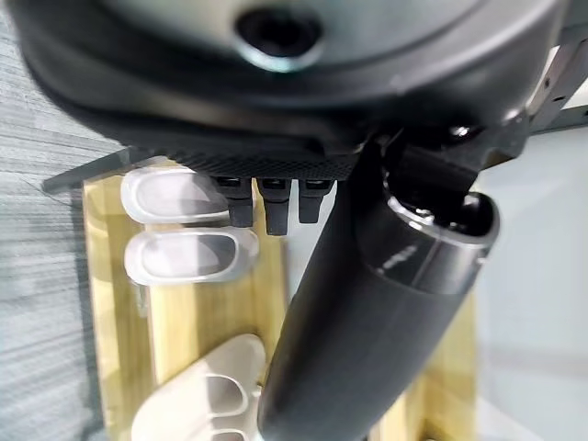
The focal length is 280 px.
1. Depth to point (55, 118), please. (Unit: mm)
About 559 millimetres from the camera.
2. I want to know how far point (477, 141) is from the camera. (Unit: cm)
Depth: 5.7 centimetres.
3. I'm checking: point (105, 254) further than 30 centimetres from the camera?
yes
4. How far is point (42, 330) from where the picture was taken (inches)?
About 21.5 inches from the camera.
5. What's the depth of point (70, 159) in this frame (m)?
I'd estimate 0.581 metres.
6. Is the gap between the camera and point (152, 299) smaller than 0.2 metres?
no
